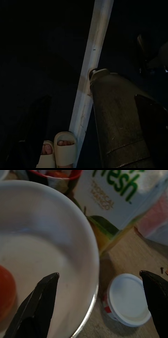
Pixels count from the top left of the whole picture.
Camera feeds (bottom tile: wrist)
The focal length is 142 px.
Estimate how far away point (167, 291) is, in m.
0.077
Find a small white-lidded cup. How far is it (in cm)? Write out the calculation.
Pixel: (128, 298)
Endpoints: (118, 275), (131, 326)
Size in pixels = sqrt((131 - 118)^2 + (326 - 275)^2) = 53 px
Actual size: about 6.6 cm
Depth = focal length * actual size / size in pixels = 142 * 6.6 / 53 = 17.7 cm
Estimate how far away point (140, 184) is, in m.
0.111
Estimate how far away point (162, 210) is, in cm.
25.9
